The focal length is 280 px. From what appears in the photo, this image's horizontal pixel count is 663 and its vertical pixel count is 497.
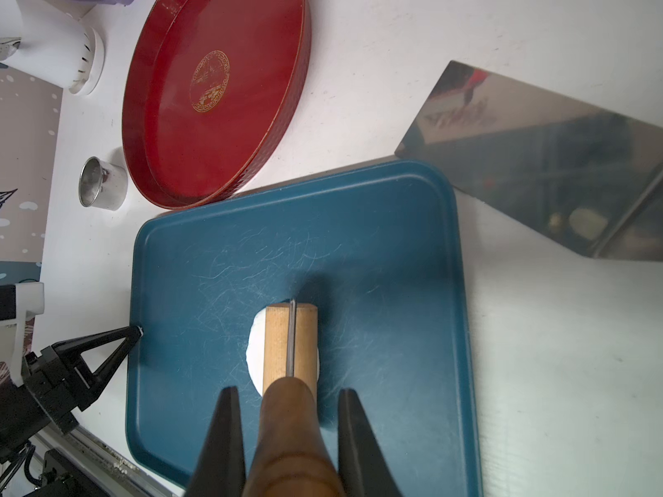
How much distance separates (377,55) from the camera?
23.5cm

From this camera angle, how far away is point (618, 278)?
0.529 ft

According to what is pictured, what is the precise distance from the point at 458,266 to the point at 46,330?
0.695 metres

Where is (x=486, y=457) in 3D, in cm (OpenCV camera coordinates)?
(9.4, 12.0, 18.0)

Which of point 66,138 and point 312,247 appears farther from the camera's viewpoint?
point 66,138

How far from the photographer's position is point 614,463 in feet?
0.513

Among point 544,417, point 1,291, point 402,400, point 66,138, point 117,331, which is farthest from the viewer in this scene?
point 66,138

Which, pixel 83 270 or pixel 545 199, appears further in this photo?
pixel 83 270

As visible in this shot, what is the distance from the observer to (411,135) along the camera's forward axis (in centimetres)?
21.6

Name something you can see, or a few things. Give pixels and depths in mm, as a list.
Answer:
- wooden roller [276, 340]: 183 mm

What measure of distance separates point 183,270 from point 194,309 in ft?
0.152

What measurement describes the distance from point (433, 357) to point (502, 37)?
0.676 ft

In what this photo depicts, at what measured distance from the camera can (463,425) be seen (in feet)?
0.602

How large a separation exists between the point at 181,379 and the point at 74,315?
0.986ft

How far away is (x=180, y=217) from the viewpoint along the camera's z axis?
1.059ft

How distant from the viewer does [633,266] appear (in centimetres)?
15.9

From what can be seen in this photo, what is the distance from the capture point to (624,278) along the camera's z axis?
160mm

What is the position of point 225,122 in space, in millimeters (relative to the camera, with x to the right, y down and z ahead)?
(-120, -132, 304)
